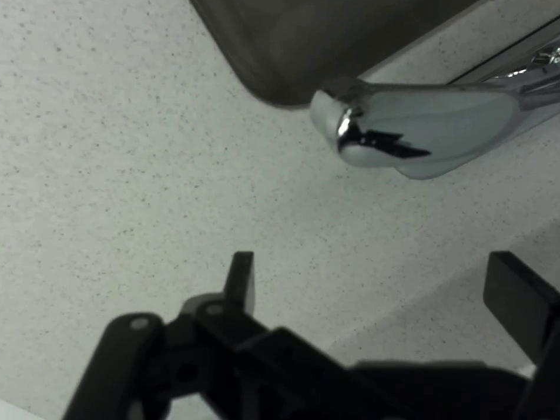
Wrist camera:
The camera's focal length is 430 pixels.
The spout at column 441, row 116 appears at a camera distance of 14.1 centimeters.
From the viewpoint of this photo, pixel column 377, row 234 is 33.8 centimeters away.
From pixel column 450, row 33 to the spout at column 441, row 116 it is 15.9 centimeters.
